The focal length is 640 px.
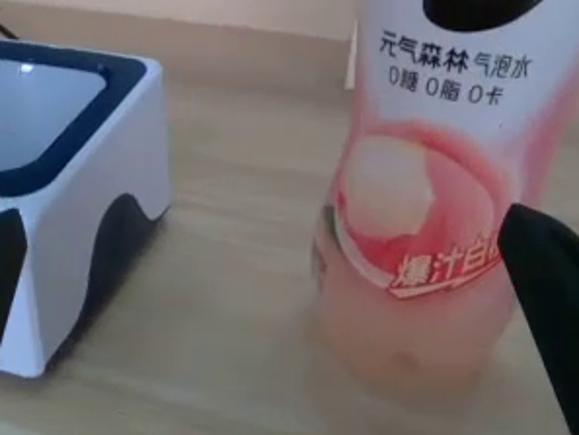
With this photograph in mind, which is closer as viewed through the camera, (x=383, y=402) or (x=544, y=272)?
(x=544, y=272)

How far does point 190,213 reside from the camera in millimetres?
265

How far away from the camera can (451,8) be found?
138mm

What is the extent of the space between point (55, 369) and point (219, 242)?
86 millimetres

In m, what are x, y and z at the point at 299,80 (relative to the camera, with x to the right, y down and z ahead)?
(0.005, -0.080, 0.383)

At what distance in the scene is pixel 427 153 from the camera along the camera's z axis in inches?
6.17

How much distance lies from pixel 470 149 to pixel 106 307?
0.127m

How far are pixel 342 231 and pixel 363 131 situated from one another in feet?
0.096

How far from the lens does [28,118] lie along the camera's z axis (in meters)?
0.195

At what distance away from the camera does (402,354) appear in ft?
0.620

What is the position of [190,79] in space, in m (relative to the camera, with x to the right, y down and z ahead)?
(-0.060, -0.082, 0.379)

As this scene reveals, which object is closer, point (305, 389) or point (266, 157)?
point (305, 389)

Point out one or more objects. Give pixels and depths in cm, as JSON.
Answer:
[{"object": "bottle", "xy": [455, 157], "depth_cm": 15.5}]

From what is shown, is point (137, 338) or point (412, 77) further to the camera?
point (137, 338)

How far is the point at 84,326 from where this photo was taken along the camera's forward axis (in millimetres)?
201

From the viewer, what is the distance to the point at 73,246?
0.177 metres

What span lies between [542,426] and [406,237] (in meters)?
0.074

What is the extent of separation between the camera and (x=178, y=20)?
1.484ft
